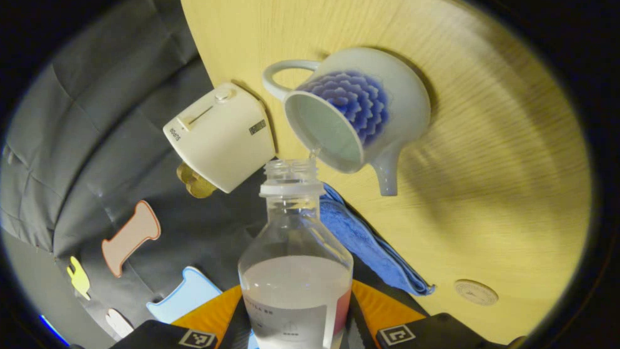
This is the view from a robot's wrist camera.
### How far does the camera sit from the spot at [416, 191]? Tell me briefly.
In camera coordinates, the spot at [416, 191] has a depth of 0.173 m.

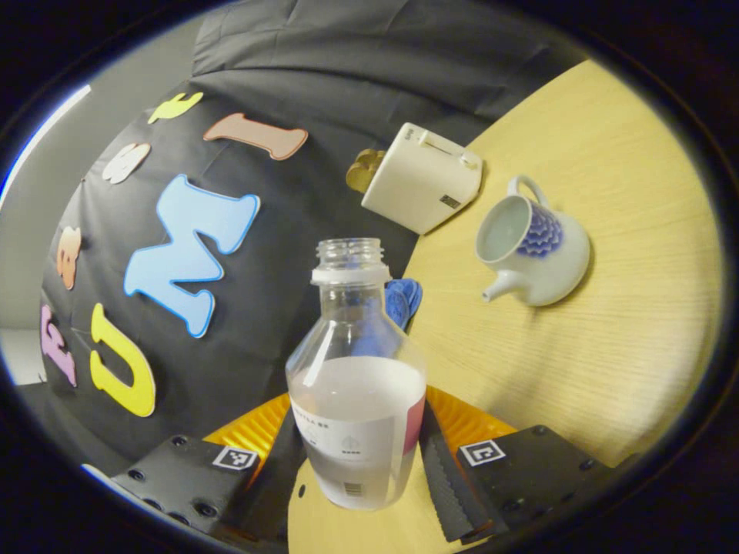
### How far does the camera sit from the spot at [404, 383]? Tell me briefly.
In camera coordinates, the spot at [404, 383] has a depth of 0.088 m.

